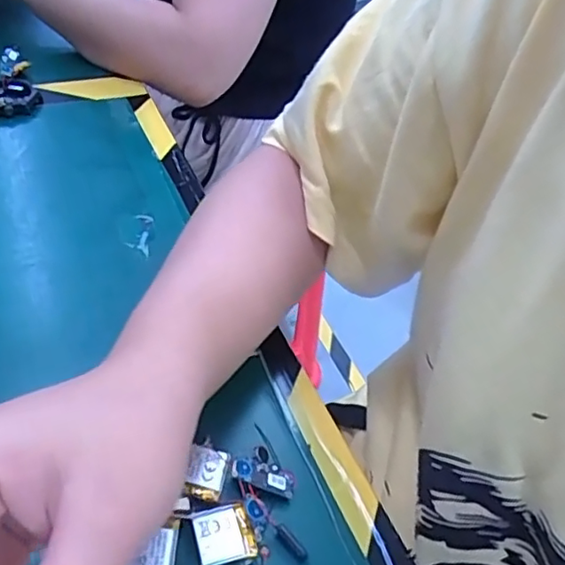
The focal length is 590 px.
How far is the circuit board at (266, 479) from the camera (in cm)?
26.3
